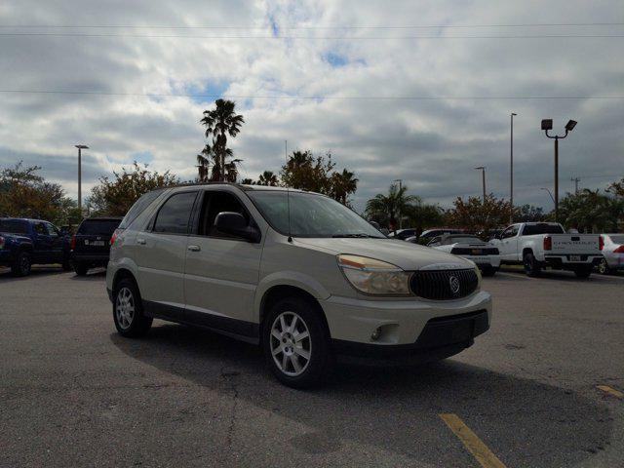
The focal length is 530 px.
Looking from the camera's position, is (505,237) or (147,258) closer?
(147,258)

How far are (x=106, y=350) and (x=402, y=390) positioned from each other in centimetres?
336

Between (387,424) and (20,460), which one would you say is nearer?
(20,460)

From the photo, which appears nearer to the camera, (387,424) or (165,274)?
(387,424)

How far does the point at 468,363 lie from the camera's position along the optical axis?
18.0 ft

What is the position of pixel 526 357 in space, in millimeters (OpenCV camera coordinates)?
(2349, 1354, 5824)

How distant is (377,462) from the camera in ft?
10.3

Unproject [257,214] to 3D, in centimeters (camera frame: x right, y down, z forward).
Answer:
(-52, -19, 508)

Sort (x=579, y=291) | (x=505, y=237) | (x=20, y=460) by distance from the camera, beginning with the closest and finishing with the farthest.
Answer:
(x=20, y=460), (x=579, y=291), (x=505, y=237)

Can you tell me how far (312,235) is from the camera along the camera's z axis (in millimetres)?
4934

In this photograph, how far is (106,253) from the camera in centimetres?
1573

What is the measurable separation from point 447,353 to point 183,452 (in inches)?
88.6

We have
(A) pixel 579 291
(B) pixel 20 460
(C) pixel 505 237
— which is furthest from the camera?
(C) pixel 505 237

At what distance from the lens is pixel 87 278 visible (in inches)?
609

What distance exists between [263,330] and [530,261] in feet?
48.5

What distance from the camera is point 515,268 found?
2217cm

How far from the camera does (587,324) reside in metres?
8.05

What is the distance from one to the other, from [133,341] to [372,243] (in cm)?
336

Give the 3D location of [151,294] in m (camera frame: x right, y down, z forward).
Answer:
(-1.84, 0.70, 6.09)

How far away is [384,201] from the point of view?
45.2m

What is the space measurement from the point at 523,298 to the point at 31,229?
47.0 feet

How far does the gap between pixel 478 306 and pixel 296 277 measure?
64.2 inches

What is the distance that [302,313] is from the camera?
438 cm
